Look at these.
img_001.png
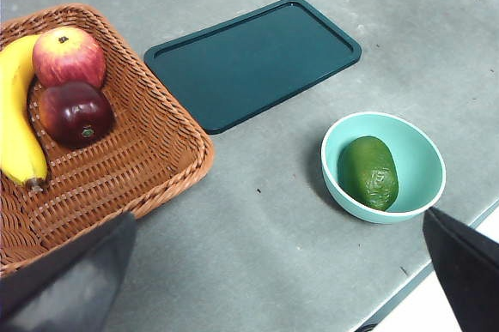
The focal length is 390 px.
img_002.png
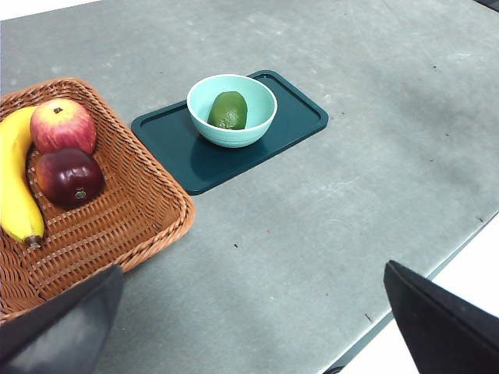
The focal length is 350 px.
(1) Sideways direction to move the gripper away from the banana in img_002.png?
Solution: right
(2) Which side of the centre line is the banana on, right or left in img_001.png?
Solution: left
